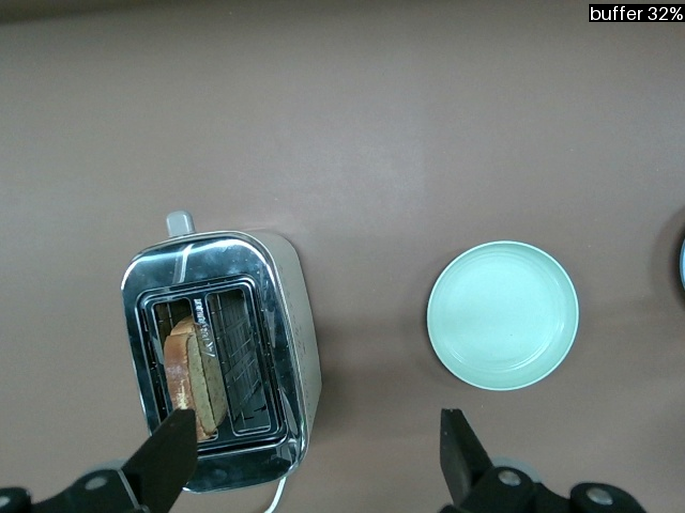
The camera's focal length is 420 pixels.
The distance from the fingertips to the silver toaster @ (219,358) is 26 cm.
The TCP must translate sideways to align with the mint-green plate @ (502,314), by 22 cm to the right.
